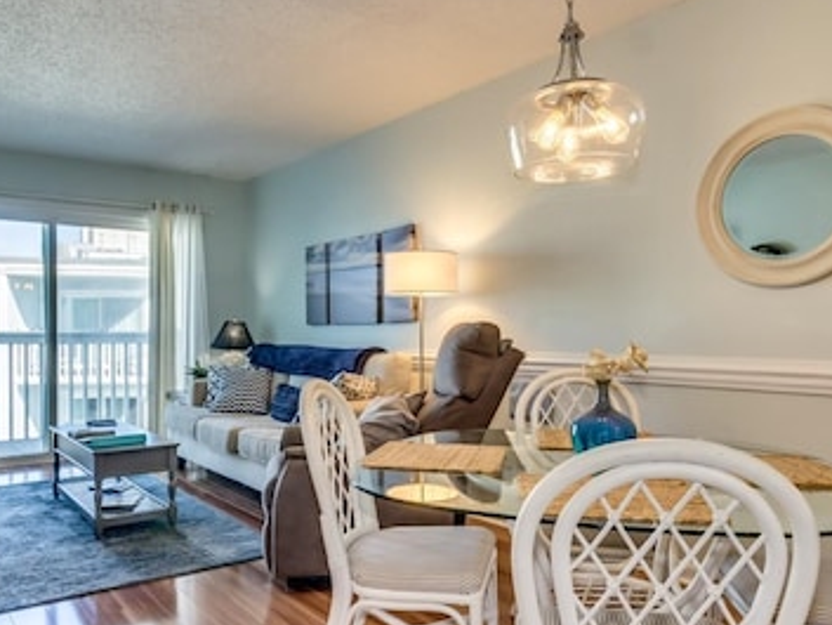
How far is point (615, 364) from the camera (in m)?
1.96
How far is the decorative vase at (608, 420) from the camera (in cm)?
188.2
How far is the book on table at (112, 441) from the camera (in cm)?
361.5
